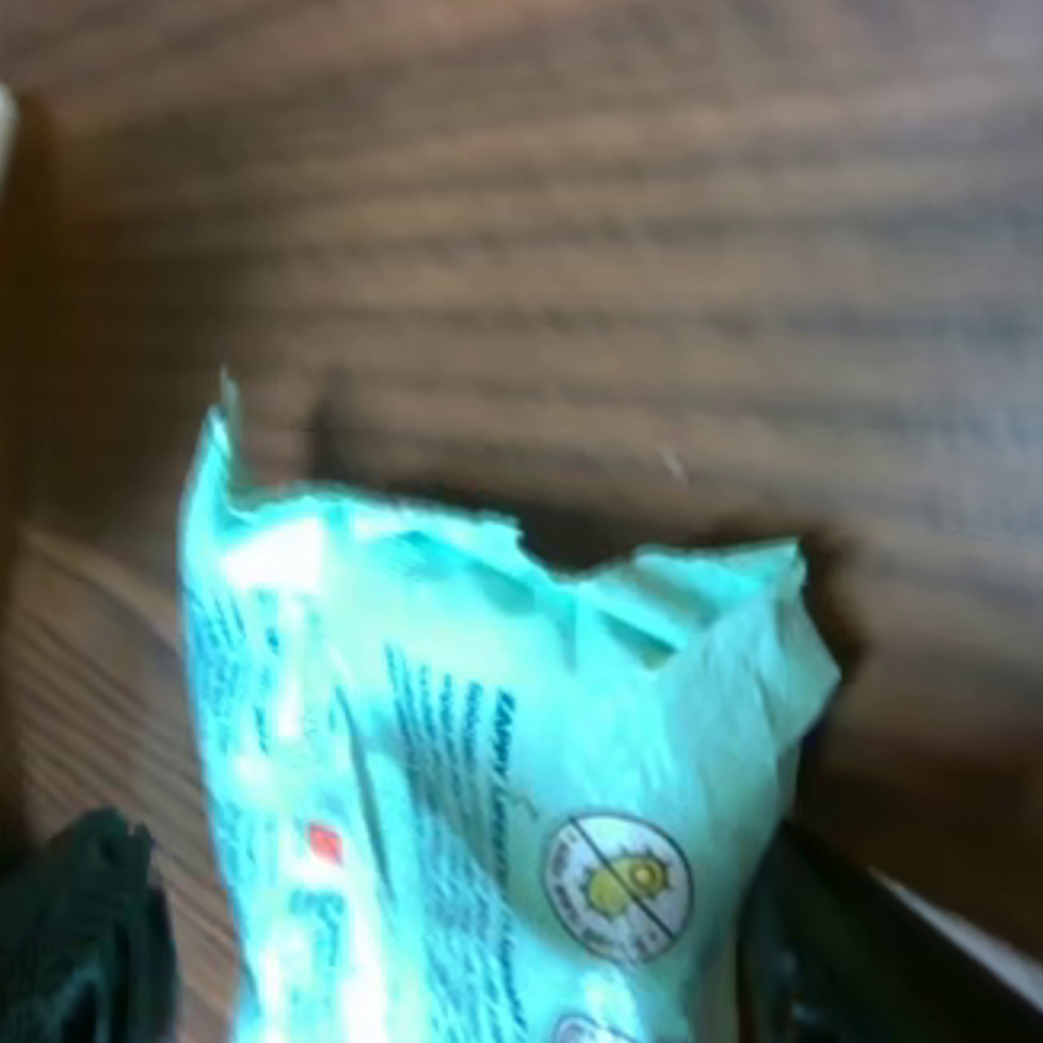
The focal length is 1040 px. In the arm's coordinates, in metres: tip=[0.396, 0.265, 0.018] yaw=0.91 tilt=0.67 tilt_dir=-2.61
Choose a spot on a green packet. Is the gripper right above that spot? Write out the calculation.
Green packet: pixel (500, 731)
Spot straight below the gripper: (490, 856)
Error right in the picture ~ 0.001 m
Error up in the picture ~ 0.012 m
Picture right, in the arm's axes = (cos(yaw), sin(yaw)) = (cos(0.91), sin(0.91)) = (0.614, 0.790)
Picture up, in the arm's axes = (-sin(yaw), cos(yaw)) = (-0.790, 0.614)
Move = error right * picture right + error up * picture up = 0.001 * (0.614, 0.790) + 0.012 * (-0.790, 0.614) = (-0.009, 0.008) m
Target = tip + move = (0.396, 0.265) + (-0.009, 0.008) = (0.387, 0.273) m
Distance to move = sqrt((-0.009)**2 + 0.008**2) = 0.012 m
Lined up (within 0.02 m)? 0.012 < 0.02, so yes
